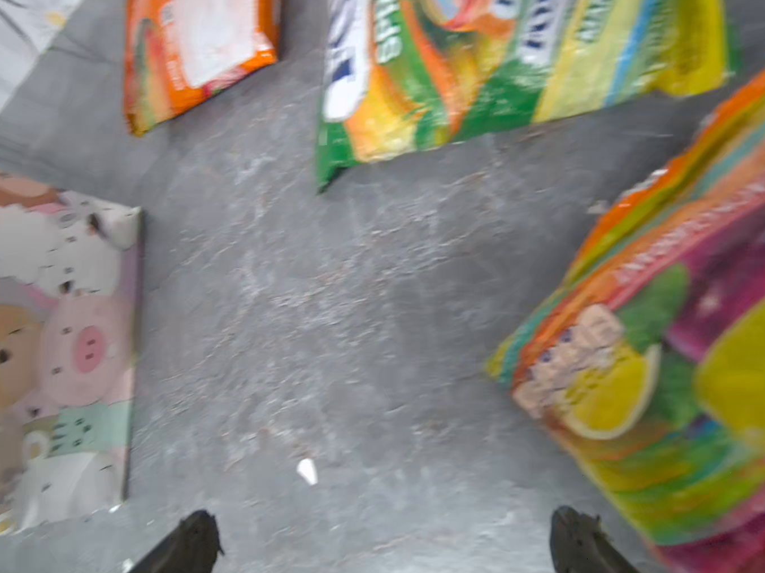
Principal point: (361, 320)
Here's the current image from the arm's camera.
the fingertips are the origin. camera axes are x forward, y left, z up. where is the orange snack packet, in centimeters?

[14.5, 11.1, 21.3]

